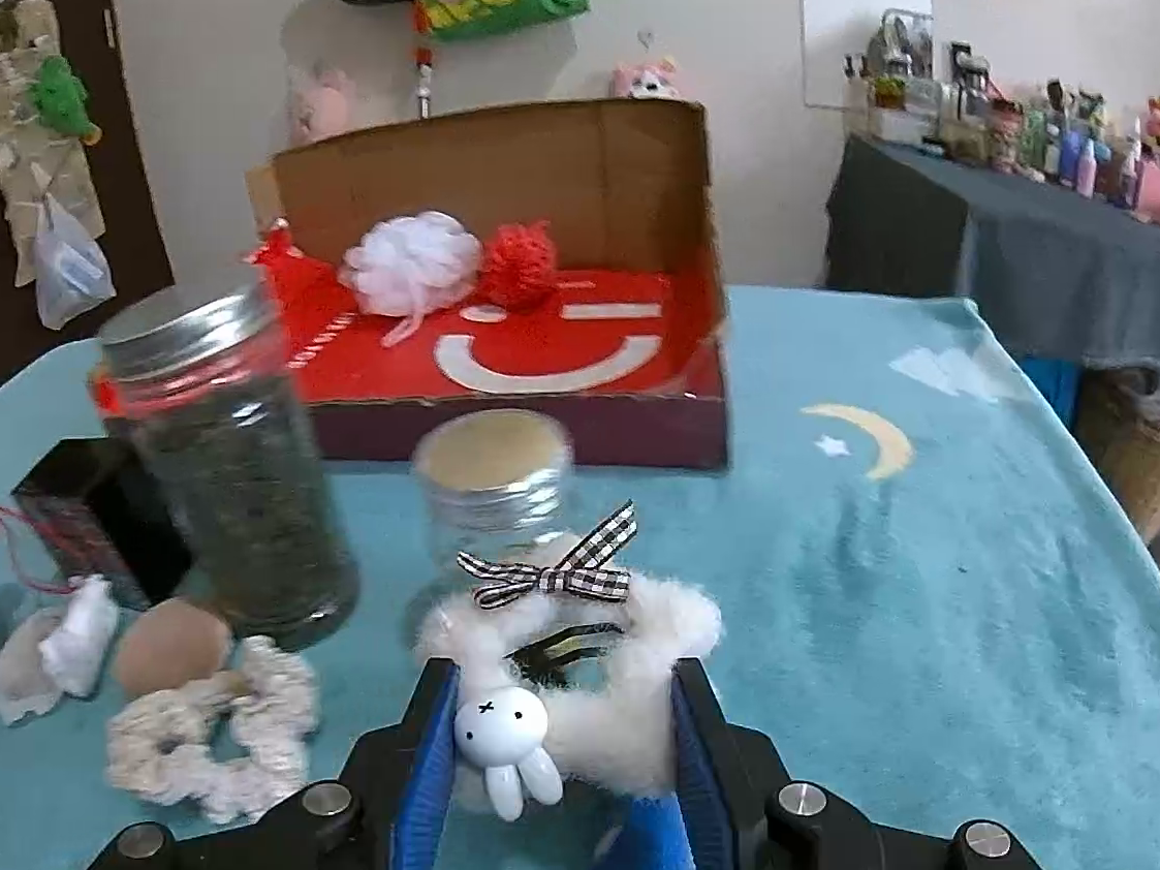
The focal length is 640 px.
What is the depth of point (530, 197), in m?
0.446
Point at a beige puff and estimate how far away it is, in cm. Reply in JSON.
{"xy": [171, 656], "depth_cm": 20.6}
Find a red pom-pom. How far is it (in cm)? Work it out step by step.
Position in the image: (519, 259)
Edge pixels: (481, 266), (557, 266)
Apparent size = 557 - 481 = 76 px
True size ≈ 5.1 cm
Distance from the camera = focal length * true size / apparent size = 640 * 5.1 / 76 = 42.9 cm
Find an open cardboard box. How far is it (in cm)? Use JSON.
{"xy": [522, 363], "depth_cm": 36.3}
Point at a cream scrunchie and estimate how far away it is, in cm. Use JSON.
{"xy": [209, 735], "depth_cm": 17.8}
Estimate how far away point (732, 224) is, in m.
1.293
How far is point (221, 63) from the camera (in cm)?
116.8
